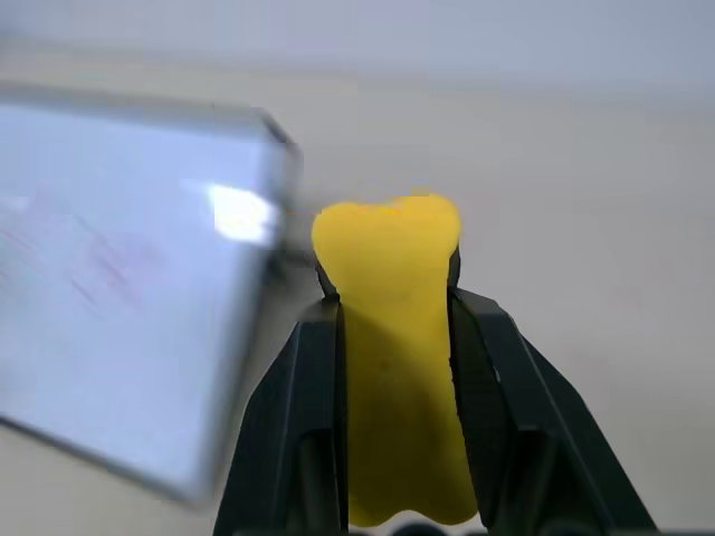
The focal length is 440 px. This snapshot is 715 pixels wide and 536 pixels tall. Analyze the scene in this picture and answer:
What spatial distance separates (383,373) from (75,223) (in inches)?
9.11

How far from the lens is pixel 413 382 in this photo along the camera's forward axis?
0.295 feet

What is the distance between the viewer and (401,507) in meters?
0.089

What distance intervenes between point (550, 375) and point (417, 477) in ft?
0.124

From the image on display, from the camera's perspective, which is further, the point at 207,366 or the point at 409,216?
the point at 207,366

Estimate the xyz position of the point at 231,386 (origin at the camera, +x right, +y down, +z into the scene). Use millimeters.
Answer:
(-62, 61, 226)

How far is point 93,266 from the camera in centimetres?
24.3

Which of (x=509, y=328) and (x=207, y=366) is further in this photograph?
(x=207, y=366)

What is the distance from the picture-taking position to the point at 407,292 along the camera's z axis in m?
0.091

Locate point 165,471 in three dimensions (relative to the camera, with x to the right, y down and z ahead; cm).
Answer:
(-9.5, 10.4, 22.3)

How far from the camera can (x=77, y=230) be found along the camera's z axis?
247 mm

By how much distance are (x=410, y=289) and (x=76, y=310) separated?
22.6 centimetres

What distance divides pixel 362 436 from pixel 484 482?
0.026 m

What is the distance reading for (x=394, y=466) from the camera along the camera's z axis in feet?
0.293

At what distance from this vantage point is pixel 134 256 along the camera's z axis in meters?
0.238

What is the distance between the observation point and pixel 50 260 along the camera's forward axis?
0.249m

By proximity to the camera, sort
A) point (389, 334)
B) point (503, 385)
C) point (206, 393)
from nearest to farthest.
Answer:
point (503, 385), point (389, 334), point (206, 393)

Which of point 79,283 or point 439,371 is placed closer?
point 439,371

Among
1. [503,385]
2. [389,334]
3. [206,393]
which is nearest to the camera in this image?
[503,385]

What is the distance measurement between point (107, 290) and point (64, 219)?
2.03 inches

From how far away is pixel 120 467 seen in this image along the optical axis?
0.229 metres

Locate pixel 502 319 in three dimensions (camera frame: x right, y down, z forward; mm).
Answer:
(27, 9, 79)

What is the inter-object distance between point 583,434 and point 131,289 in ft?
0.762
